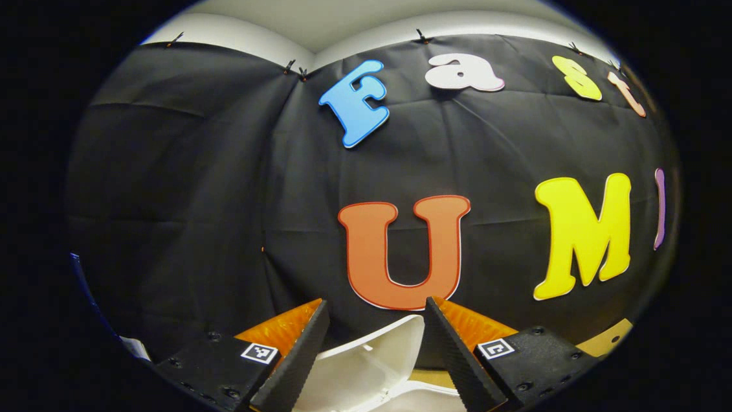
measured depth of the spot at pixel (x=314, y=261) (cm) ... 50.2
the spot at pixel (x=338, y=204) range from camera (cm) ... 51.7
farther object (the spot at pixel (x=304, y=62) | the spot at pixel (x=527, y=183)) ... spot at pixel (x=304, y=62)
